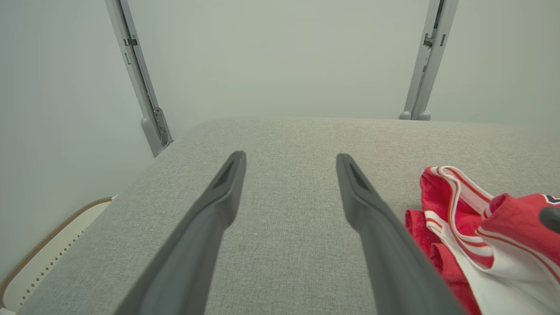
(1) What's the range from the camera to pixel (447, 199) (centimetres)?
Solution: 21.6 cm.
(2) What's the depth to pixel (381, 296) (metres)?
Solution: 0.063 m.
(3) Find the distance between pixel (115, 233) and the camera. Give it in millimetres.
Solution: 270 mm.
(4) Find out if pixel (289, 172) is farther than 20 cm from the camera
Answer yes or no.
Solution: Yes.
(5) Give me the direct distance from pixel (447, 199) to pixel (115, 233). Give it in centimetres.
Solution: 36.5 cm.
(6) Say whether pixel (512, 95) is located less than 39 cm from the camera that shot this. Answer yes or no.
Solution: No.
